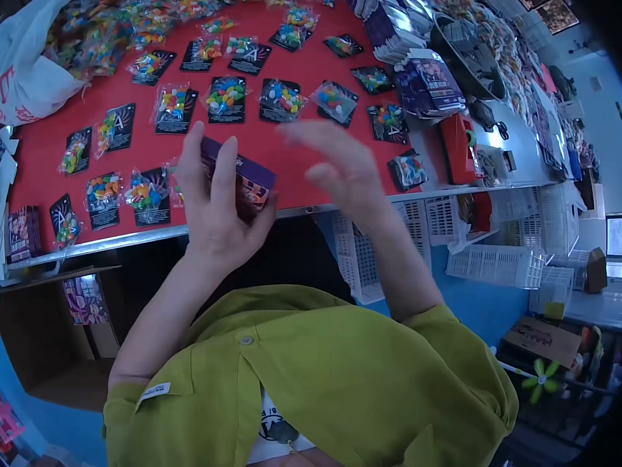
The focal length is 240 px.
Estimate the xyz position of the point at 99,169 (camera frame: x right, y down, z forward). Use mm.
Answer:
(-339, -105, 263)

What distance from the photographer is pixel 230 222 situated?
0.202m

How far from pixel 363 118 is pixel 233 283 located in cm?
36.7

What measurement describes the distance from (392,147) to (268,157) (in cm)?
23.2

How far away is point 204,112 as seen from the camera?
31.6 centimetres

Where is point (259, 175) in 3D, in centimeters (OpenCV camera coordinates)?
(-4.4, -5.0, 19.9)

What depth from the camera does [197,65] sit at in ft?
1.015

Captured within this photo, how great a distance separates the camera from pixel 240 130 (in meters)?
0.338

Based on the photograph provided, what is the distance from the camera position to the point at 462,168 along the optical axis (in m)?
0.432

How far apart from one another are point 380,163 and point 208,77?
0.339 m

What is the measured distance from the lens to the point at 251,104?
0.339 meters

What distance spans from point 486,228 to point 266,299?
116.5cm

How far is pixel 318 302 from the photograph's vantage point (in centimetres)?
35.0

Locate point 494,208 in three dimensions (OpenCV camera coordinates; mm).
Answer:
(953, -125, 962)

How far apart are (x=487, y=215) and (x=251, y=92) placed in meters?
1.182

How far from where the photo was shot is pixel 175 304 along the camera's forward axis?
0.731ft

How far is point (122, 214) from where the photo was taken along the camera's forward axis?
0.284 metres
